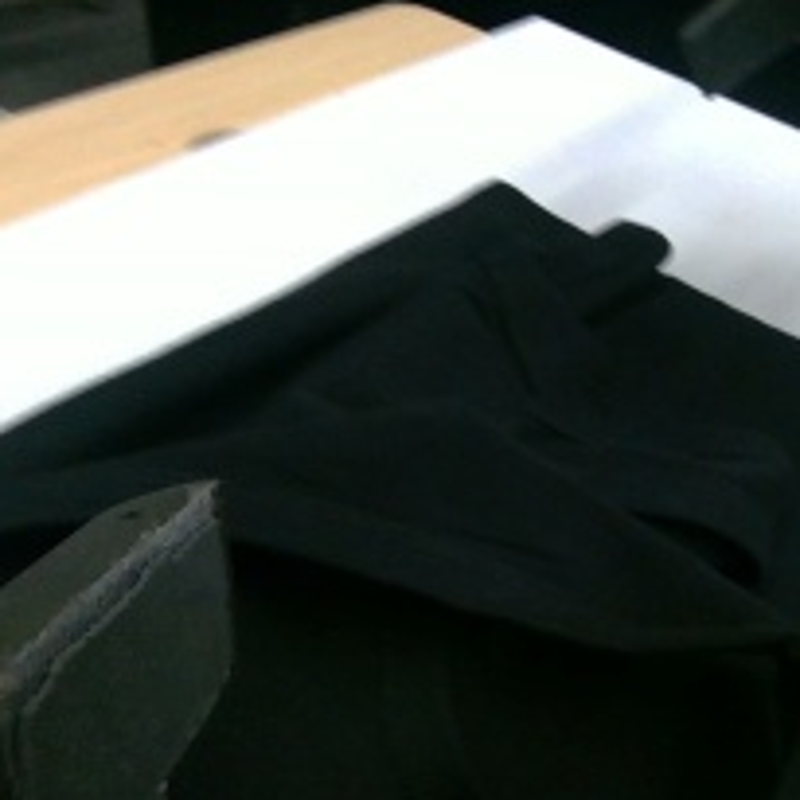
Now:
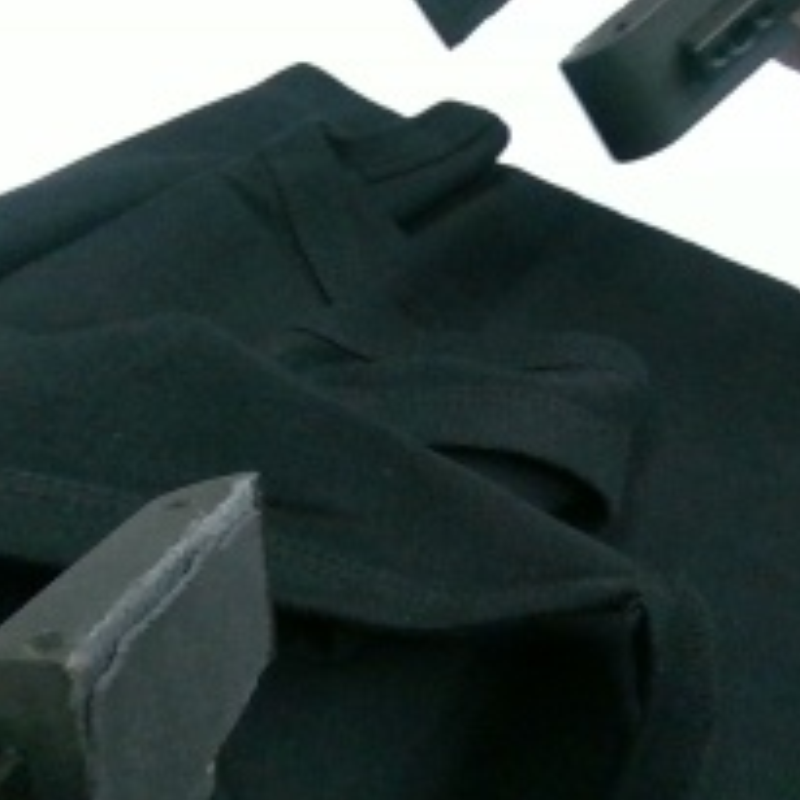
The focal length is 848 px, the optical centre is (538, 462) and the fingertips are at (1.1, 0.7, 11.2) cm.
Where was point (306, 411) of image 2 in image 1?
[538, 479]
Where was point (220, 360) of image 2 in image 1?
[483, 438]
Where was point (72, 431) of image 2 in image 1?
[384, 484]
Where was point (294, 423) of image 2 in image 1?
[530, 488]
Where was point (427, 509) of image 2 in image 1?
[626, 561]
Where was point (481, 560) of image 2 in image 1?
[666, 604]
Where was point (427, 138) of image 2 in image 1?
[605, 252]
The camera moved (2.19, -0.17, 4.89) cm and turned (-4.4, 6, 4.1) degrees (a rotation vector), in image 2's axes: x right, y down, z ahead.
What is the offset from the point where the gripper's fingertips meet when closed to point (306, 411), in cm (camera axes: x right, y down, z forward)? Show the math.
Same point in image 1: (538, 479)
Lens distortion: small
Corrected for the turn = (538, 479) rotated by (4.4, -6, -4.1) degrees = (448, 417)
Shift in x = 448 - 306 = 142 px
Pixels from centre = 448 - 538 = -90 px
Depth = (focal length * move right - pixels from centre * move ahead) / shift = (848 * 2.19 - (-90) * 4.89) / 142 = (1857.12 - (-440.1)) / 142 = 2297.22 / 142 = 16.2 cm
Right of the camera = (x - centre x) * depth / focal length = (306 - 538) * 16.2 / 848 = -4.4 cm
Down from the camera = (y - centre y) * depth / focal length = (411 - 462) * 16.2 / 848 = -1.0 cm
Offset = (right, down, depth) - fingertips = (-4.4, -1.0, 16.2) - (1.1, 0.7, 11.2) = (-5.5, -1.7, 5.0) cm
If I closed now, would that point be between the fingertips? no
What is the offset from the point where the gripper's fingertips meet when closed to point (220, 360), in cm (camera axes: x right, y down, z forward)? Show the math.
Same point in image 1: (483, 438)
Lens distortion: small
Corrected for the turn = (483, 438) rotated by (4.4, -6, -4.1) degrees = (388, 379)
Shift in x = 388 - 220 = 168 px
Pixels from centre = 388 - 538 = -150 px
Depth = (focal length * move right - pixels from centre * move ahead) / shift = (848 * 2.19 - (-150) * 4.89) / 168 = (1857.12 - (-733.5)) / 168 = 2590.62 / 168 = 15.4 cm
Right of the camera = (x - centre x) * depth / focal length = (220 - 538) * 15.4 / 848 = -5.8 cm
Down from the camera = (y - centre y) * depth / focal length = (360 - 462) * 15.4 / 848 = -1.9 cm
Offset = (right, down, depth) - fingertips = (-5.8, -1.9, 15.4) - (1.1, 0.7, 11.2) = (-6.9, -2.6, 4.2) cm
If I closed now, would that point be between the fingertips? no
